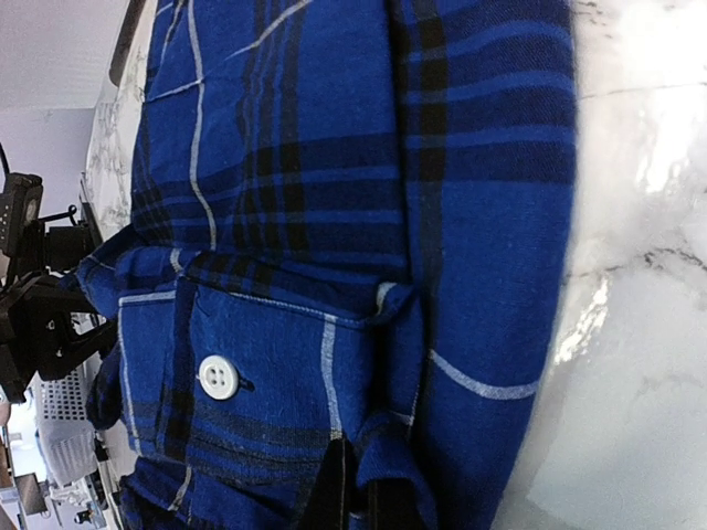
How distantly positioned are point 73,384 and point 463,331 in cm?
74.2

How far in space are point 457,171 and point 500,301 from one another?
30 millimetres

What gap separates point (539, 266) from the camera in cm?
7.1

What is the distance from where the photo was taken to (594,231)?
6.7cm

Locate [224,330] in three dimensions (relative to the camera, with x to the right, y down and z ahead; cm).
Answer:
(-3.4, 1.9, 10.3)

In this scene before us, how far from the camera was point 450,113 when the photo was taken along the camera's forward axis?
80 millimetres

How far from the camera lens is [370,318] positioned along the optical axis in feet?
0.292

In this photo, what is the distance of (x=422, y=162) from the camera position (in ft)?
0.286

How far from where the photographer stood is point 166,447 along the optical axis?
12.0cm

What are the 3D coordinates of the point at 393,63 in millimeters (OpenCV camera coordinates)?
(12, -50, 87)

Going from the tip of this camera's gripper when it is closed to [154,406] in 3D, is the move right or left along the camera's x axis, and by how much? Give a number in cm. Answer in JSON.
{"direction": "left", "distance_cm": 7.1}

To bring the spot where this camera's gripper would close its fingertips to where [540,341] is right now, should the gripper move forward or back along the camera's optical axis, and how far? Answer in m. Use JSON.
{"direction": "back", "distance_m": 0.021}

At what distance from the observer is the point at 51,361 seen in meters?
0.204

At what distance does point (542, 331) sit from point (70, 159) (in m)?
0.743

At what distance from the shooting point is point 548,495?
0.072 m

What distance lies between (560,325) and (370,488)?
0.174ft

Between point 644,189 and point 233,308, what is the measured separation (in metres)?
0.104

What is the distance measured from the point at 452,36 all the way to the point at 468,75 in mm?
11

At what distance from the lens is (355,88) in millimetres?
91

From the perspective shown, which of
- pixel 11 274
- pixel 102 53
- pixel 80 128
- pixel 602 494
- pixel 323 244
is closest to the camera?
pixel 602 494

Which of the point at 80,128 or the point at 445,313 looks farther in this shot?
the point at 80,128

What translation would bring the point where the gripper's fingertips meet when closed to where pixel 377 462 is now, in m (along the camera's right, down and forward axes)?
(0.006, -0.008, -0.018)

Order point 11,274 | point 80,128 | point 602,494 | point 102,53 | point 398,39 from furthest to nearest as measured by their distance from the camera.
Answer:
point 80,128 > point 102,53 > point 11,274 > point 398,39 > point 602,494

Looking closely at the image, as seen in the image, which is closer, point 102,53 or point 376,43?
point 376,43

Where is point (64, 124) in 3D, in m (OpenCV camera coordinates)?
(-0.483, -0.239, 0.505)

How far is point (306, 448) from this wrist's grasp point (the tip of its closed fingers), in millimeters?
13

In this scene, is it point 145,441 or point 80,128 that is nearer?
point 145,441
